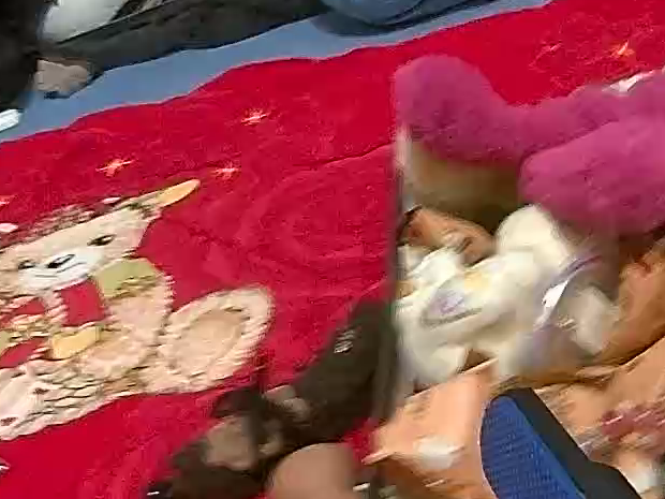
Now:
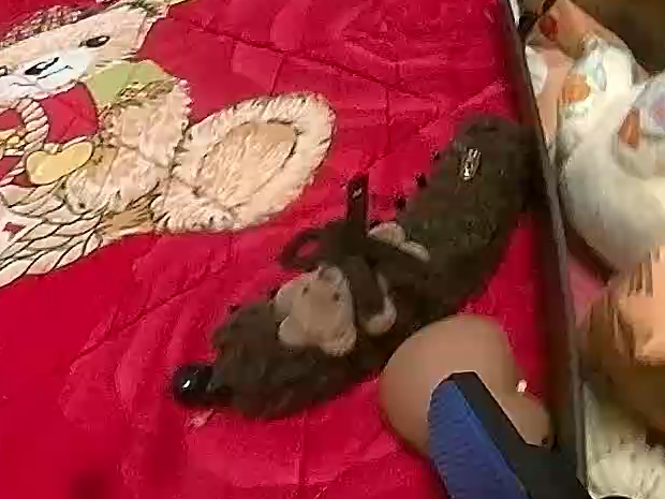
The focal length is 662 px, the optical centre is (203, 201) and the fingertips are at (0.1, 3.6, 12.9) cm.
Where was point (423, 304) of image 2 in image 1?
[301, 436]
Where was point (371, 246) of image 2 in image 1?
[266, 401]
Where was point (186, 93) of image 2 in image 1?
[169, 287]
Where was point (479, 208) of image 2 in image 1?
[351, 371]
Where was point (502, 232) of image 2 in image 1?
[370, 386]
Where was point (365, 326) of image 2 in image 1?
[260, 452]
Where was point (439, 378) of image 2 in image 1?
[300, 482]
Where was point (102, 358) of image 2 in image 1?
[101, 480]
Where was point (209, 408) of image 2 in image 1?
out of view
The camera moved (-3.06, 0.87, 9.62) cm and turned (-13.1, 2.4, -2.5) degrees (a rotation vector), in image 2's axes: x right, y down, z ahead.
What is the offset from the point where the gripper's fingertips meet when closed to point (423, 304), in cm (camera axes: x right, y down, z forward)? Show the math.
Match in image 1: (301, 436)
Lens distortion: large, but it mostly cancels out here
Corrected for the turn = (301, 436) rotated by (13.1, -2.4, 2.5) degrees = (262, 278)
Disparity in x = 262 − 423 = -161 px
Pixels from centre = 262 − 203 = 59 px
Depth = (focal length × move right − pixels from centre × move ahead) / disparity = (662 × (-3.06) − 59 × 9.62) / (-161) = (-2025.72 − 567.58) / (-161) = -2593.3 / (-161) = 16.1 cm
Right of the camera ≈ 5.6 cm
Down from the camera ≈ 2.6 cm
Offset = (right, down, depth) − fingertips = (5.6, 2.6, 16.1) − (0.1, 3.6, 12.9) = (5.5, -1.0, 3.2) cm
Between the fingers? no
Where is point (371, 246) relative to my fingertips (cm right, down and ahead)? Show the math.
Match in image 1: (266, 401)
Lens distortion: small
Corrected for the turn = (266, 401) rotated by (13.1, -2.4, 2.5) degrees = (231, 245)
Disparity in x = 231 − 371 = -140 px
Pixels from centre = 231 − 203 = 28 px
Depth = (focal length × move right − pixels from centre × move ahead) / disparity = (662 × (-3.06) − 28 × 9.62) / (-140) = (-2025.72 − 269.36) / (-140) = -2295.08 / (-140) = 16.4 cm
Right of the camera = (x − centre x) × depth / focal length = (371 − 203) × 16.4 / 662 = 4.2 cm
Down from the camera = (y − centre y) × depth / focal length = (246 − 201) × 16.4 / 662 = 1.1 cm
Offset = (right, down, depth) − fingertips = (4.2, 1.1, 16.4) − (0.1, 3.6, 12.9) = (4.1, -2.5, 3.5) cm
Between the fingers? no
